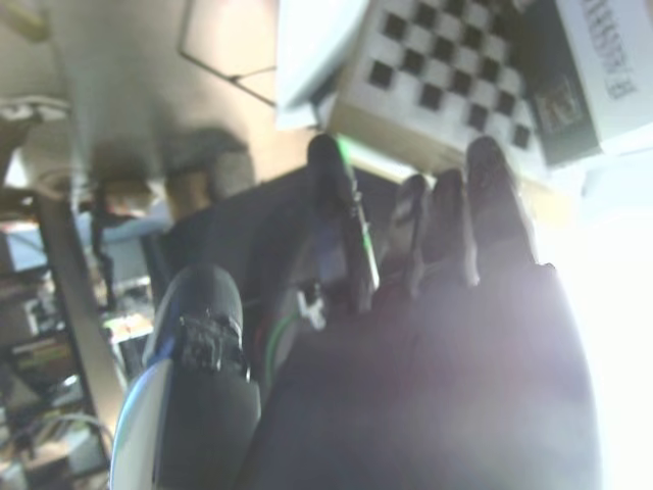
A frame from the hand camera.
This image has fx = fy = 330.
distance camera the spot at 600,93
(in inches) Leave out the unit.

5.8

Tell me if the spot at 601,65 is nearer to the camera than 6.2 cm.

no

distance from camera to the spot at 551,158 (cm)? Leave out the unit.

17.7

